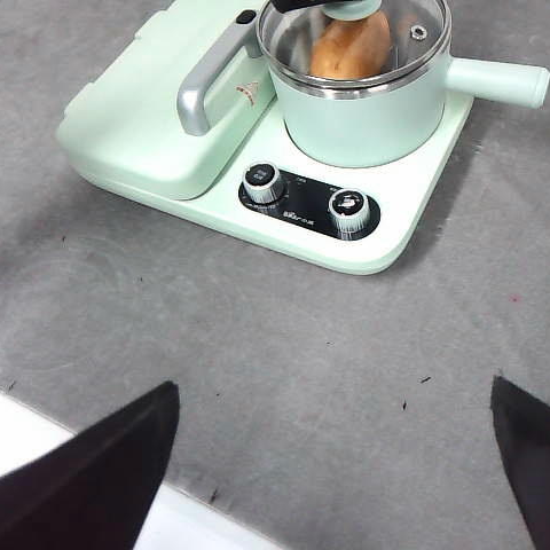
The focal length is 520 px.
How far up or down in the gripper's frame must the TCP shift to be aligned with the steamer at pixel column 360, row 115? The up/down move of the end effector in its own frame that lines it up with the steamer at pixel column 360, row 115 is 4.1 centimeters up.
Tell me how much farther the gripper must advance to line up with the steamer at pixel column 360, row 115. The axial distance from the jaws to the steamer at pixel column 360, row 115 is 32.5 centimeters.
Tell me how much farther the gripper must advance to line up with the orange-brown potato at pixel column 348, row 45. The axial distance from the jaws to the orange-brown potato at pixel column 348, row 45 is 36.2 centimeters.
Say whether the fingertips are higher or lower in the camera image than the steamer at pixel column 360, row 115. The fingertips are lower in the camera image.
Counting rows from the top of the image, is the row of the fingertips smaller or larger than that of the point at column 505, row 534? The row number is smaller for the fingertips.
